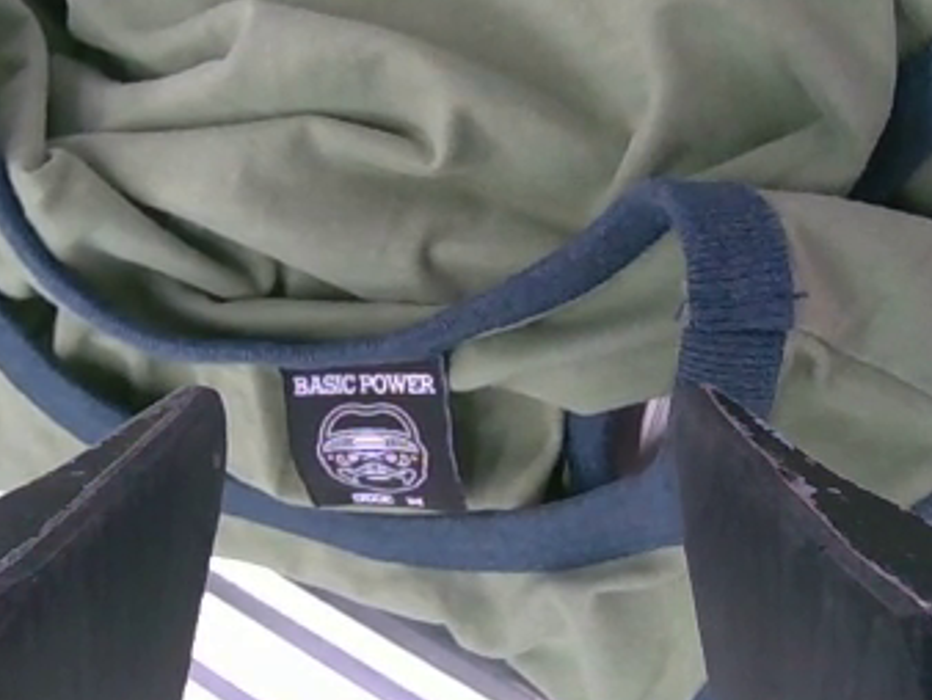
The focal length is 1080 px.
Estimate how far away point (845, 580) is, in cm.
8.5
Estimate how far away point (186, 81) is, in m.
0.225
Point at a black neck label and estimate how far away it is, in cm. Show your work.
Position in the image: (373, 442)
Edge pixels: (290, 446), (449, 435)
Size in pixels = √((449 - 290)² + (446 - 435)²) = 159 px
Actual size ≈ 3.8 cm
Distance = focal length × actual size / size in pixels = 1080 × 3.8 / 159 = 25.8 cm
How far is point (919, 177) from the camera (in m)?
0.207
